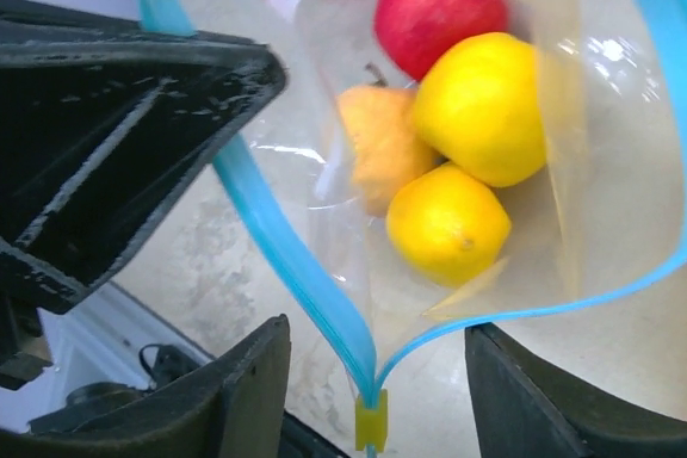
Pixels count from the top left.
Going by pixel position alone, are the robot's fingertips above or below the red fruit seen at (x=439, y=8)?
Below
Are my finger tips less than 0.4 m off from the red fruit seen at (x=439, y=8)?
Yes
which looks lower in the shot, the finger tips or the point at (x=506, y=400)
The point at (x=506, y=400)
